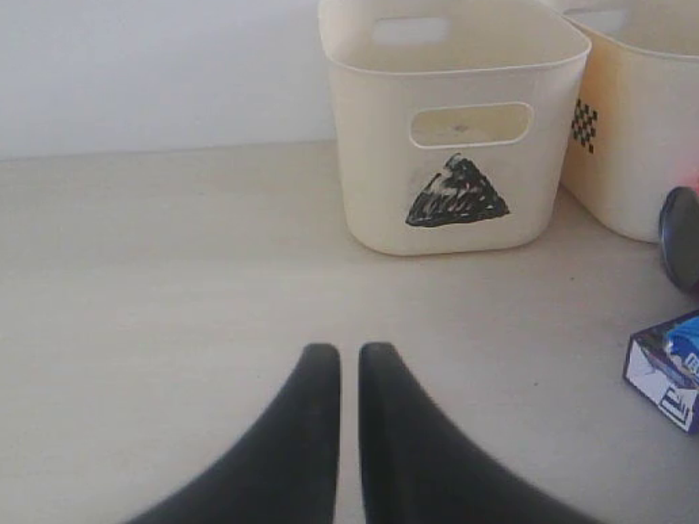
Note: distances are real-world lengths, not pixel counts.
Please give distance of the spot at (94, 203) from the spot at (623, 322). Reply in plain English.
=> They're about 17.0 inches apart.
Give the depth of the spot at (94, 203) relative to the camera. Reply in plain English.
=> 22.7 inches from the camera.
How far off is the spot at (205, 501) from whoever took this picture? Reply in plain English.
=> The camera is 2.7 inches from the spot at (205, 501).
Camera-to-spot at (171, 145) range? Reply in plain English.
=> The spot at (171, 145) sits about 26.3 inches away.
i need the depth for the spot at (389, 164)
Reply in plain English.
=> Somewhere near 17.2 inches.
